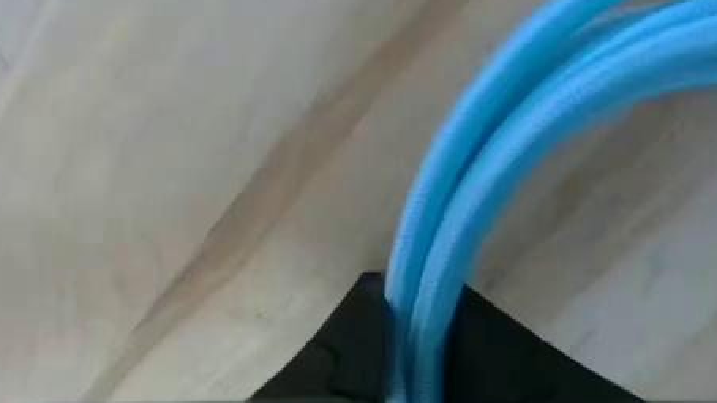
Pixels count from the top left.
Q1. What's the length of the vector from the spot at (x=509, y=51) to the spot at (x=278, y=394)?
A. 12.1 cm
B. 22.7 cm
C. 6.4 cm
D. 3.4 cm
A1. C

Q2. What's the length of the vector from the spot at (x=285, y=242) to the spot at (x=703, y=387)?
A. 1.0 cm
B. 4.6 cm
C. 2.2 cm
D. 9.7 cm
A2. D

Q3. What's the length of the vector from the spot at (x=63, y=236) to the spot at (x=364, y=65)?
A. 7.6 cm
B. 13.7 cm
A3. A

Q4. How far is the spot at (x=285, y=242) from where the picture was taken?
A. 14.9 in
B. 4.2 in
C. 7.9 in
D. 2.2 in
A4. B

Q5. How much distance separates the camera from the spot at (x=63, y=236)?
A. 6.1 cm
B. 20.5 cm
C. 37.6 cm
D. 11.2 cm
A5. D

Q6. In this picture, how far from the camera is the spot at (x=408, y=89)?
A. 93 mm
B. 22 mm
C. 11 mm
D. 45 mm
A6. A

